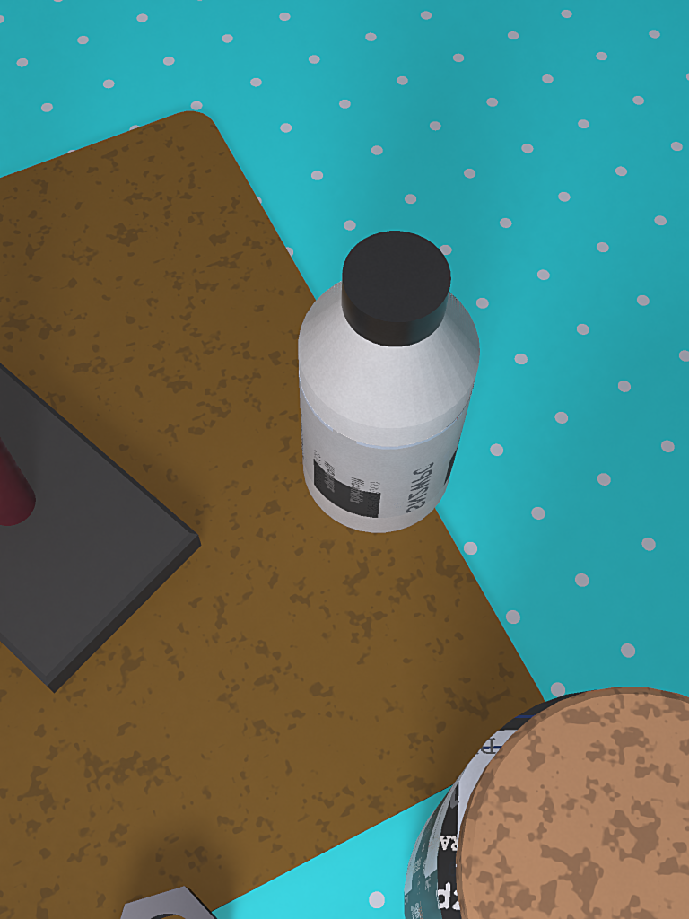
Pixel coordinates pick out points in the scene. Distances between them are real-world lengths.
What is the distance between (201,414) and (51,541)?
77mm

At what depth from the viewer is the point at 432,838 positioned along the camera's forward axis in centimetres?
27.0

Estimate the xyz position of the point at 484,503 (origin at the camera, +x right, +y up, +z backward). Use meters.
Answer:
(0.052, -0.017, -0.411)

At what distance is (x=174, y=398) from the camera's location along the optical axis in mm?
425

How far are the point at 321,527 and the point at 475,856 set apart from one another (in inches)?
7.39

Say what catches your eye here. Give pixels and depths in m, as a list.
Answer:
- bottle [385, 384]: 0.316 m

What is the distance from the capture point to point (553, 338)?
442 millimetres

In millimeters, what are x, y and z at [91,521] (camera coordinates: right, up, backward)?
(-89, -22, -387)

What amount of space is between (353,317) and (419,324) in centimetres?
1.9

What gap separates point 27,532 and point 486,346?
19.1 cm

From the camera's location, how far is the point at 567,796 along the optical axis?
0.234 m

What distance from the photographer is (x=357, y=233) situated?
1.514ft

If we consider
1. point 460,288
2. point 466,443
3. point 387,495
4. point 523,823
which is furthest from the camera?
point 460,288

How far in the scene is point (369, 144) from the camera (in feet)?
1.580

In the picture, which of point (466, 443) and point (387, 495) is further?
point (466, 443)

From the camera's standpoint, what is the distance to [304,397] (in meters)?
0.344

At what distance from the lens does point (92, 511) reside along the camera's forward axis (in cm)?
38.9

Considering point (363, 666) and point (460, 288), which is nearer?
point (363, 666)
